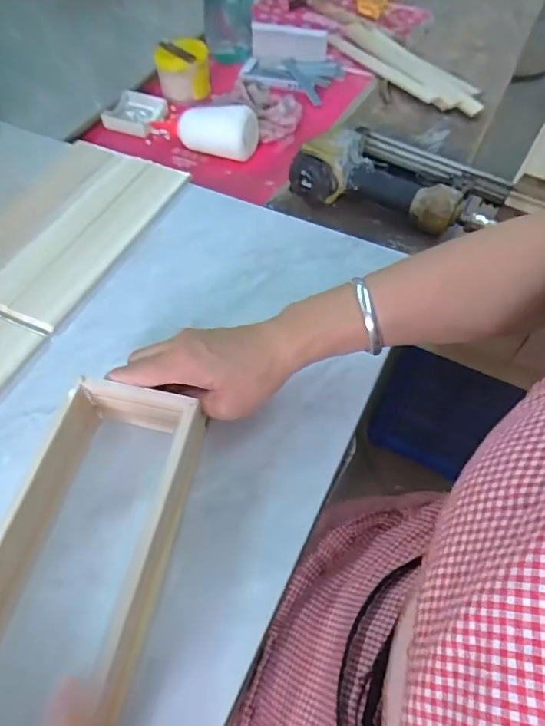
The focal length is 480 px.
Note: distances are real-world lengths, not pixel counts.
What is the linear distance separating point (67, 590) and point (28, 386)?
0.609 feet

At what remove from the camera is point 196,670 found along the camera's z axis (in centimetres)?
32.6

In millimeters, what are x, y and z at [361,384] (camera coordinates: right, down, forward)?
(81, 19, 436)

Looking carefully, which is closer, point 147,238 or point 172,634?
point 172,634

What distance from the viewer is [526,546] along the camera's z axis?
0.150 m

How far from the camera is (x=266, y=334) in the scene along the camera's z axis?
1.214ft

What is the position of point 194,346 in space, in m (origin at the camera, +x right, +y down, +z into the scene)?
(-0.058, -0.012, 0.361)

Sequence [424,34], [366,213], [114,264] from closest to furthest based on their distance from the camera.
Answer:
[114,264]
[366,213]
[424,34]

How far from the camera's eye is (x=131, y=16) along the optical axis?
892mm

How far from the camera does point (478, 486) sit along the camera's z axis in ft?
0.632

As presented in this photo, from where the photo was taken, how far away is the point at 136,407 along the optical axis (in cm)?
38.7

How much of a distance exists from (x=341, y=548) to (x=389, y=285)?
256mm

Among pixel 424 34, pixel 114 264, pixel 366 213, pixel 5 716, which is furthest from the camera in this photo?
pixel 424 34

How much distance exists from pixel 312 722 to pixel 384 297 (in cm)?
29.3

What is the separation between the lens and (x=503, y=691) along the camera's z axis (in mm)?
136

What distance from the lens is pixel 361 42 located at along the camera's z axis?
833 millimetres

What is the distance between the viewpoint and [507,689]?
0.135 metres

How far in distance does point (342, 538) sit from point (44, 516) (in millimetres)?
263

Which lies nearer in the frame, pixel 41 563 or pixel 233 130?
pixel 41 563

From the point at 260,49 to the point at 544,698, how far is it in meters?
0.905

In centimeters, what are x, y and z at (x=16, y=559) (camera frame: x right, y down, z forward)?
(-18.8, 14.4, 35.5)

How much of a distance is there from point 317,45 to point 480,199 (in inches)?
16.12
